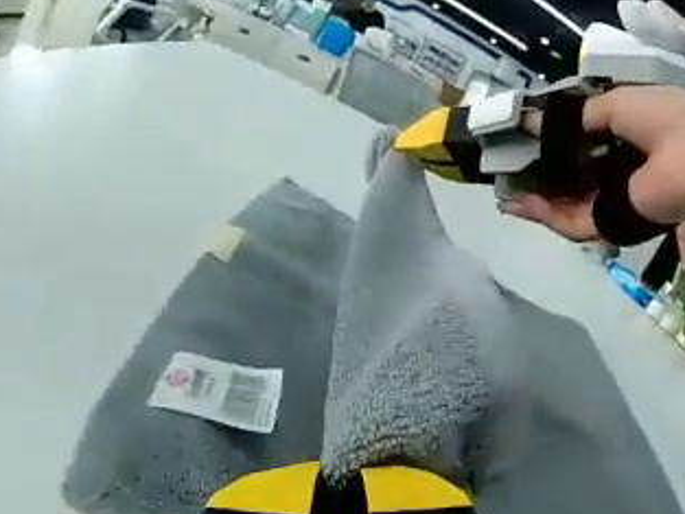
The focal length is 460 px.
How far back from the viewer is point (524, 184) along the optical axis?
243mm

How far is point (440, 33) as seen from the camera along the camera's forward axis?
5.48 m

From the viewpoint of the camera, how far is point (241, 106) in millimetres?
594

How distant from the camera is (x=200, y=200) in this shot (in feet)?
1.02

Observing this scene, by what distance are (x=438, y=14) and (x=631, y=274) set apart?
18.097 ft

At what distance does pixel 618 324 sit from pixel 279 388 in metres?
0.63

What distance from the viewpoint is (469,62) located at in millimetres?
5459

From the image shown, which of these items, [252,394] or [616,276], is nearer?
[252,394]

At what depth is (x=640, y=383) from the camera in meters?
0.46

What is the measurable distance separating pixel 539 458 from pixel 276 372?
0.17 metres

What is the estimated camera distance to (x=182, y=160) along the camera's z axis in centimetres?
35.4

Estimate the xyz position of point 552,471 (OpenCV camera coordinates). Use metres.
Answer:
(0.125, 0.129, 0.237)

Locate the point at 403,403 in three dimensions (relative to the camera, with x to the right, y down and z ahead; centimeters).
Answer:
(1.8, 4.4, 13.4)

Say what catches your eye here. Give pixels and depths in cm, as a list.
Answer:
- grey towel [550, 418]: 28.9 cm
- white label [215, 390]: 18.2 cm

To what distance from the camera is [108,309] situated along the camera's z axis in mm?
186

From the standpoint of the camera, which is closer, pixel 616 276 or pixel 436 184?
pixel 436 184

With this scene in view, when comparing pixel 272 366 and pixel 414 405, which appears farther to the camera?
pixel 272 366

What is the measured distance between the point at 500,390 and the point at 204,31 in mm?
2954
